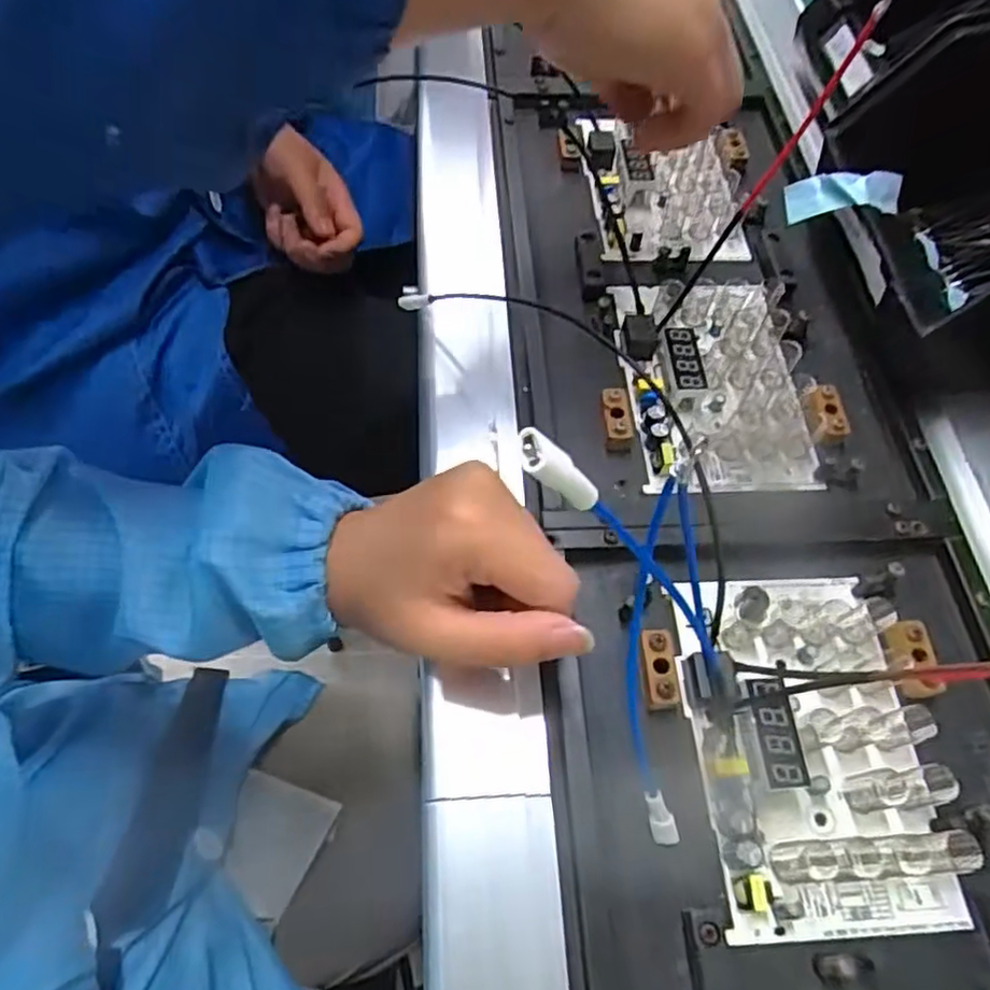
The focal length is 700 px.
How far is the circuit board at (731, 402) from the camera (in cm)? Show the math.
Edges: (697, 285), (762, 491)
Real size: about 11.3 cm
Size in pixels = sqrt((762 - 697)^2 + (491 - 285)^2) = 216 px
Distance = focal length * real size / size in pixels = 700 * 11.3 / 216 = 36.6 cm
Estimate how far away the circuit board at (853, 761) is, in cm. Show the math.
Edges: (795, 579), (860, 938)
Real size: about 14.3 cm
Size in pixels = sqrt((860 - 795)^2 + (938 - 579)^2) = 365 px
Distance = focal length * real size / size in pixels = 700 * 14.3 / 365 = 27.4 cm
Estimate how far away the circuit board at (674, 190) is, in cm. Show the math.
Edges: (576, 120), (751, 258)
Real size: about 13.7 cm
Size in pixels = sqrt((751 - 576)^2 + (258 - 120)^2) = 223 px
Distance = focal length * real size / size in pixels = 700 * 13.7 / 223 = 43.0 cm
